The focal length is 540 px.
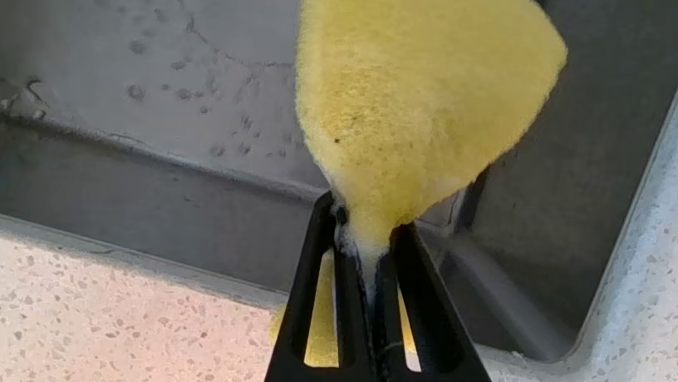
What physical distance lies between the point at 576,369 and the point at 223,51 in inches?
12.89

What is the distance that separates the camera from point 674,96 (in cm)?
24.6

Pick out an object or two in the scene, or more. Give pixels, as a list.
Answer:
- yellow sponge [414,69]

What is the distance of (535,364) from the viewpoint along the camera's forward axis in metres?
0.255

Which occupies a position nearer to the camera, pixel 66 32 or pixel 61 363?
pixel 61 363

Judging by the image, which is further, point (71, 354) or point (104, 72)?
point (104, 72)

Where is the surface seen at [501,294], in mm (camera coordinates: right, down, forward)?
(101, 65, 335)

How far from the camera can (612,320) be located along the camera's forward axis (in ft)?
0.825

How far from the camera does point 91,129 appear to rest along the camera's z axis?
42.2cm

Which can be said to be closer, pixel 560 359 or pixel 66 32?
pixel 560 359

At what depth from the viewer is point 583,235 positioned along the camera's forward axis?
27.9 cm

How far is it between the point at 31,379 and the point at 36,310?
3.5cm

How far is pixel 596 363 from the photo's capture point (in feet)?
0.825

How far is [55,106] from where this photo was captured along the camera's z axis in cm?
41.9

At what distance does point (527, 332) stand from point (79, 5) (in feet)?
1.299

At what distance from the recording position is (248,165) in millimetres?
429

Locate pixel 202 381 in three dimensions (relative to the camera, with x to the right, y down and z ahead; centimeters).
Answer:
(-6.5, 9.0, 24.3)

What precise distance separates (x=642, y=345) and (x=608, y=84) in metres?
0.136
